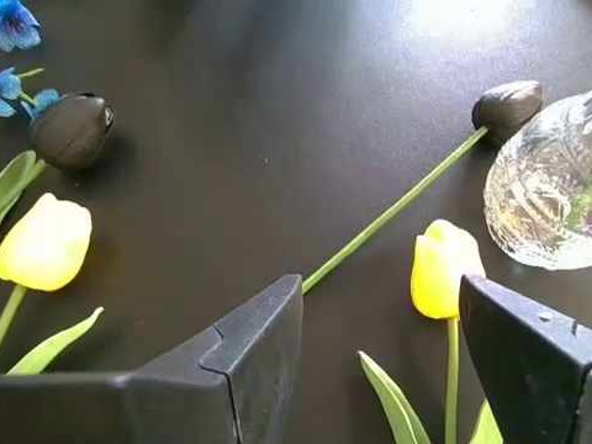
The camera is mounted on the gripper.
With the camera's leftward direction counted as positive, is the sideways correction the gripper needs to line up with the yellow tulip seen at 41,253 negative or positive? Positive.
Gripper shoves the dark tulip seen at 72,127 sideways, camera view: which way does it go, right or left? Left.
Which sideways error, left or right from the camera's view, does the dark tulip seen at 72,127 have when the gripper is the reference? Left.
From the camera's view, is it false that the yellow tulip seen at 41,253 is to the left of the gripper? No.
